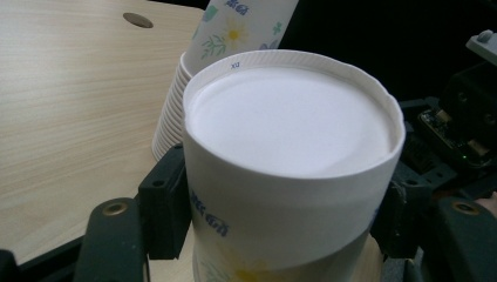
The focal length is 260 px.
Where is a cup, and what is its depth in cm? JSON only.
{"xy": [294, 132], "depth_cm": 6.7}
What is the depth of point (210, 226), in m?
0.069
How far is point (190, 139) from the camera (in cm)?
6.1
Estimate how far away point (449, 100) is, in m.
0.165
